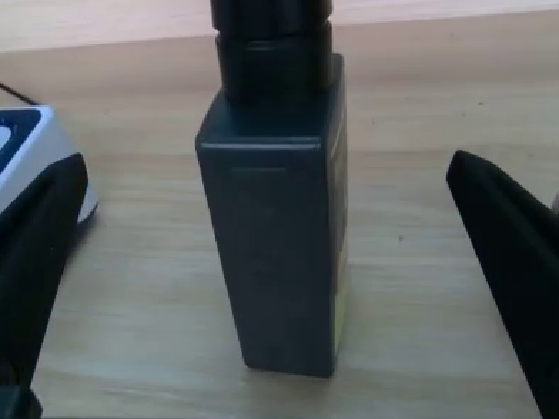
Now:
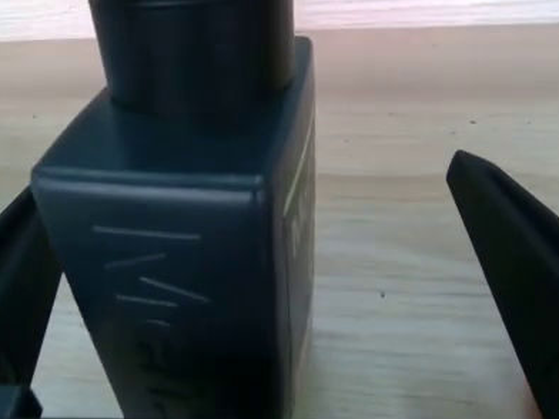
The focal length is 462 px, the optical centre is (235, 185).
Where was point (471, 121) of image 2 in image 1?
[480, 103]
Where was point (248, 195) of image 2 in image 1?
[313, 146]
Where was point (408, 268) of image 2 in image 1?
[422, 220]
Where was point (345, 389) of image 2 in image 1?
[373, 304]
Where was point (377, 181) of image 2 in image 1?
[398, 155]
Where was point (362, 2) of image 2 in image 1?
out of view
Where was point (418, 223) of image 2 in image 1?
[431, 186]
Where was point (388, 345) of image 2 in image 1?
[405, 274]
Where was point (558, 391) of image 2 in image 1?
on the gripper
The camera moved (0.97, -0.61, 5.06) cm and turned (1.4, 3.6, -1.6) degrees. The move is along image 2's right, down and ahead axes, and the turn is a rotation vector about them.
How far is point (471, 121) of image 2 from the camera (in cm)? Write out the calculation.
Match in image 1: (480, 103)
Lens distortion: small
Corrected for the turn = (480, 103) rotated by (-1.4, -3.6, 1.6) degrees = (445, 123)
Shift in x = 445 − 471 = -26 px
Pixels from centre = 445 − 235 = 210 px
Depth = (focal length × move right − pixels from centre × move ahead) ÷ shift = (462 × 0.97 − 210 × 5.06) ÷ (-26) = (448.14 − 1062.6) ÷ (-26) = -614.46 ÷ (-26) = 23.6 cm
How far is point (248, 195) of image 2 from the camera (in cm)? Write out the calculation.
Match in image 1: (313, 146)
Lens distortion: small
Corrected for the turn = (313, 146) rotated by (-1.4, -3.6, 1.6) degrees = (284, 159)
Shift in x = 284 − 248 = 36 px
Pixels from centre = 284 − 235 = 49 px
Depth = (focal length × move right − pixels from centre × move ahead) ÷ shift = (462 × 0.97 − 49 × 5.06) ÷ 36 = (448.14 − 247.94) ÷ 36 = 200.2 ÷ 36 = 5.6 cm
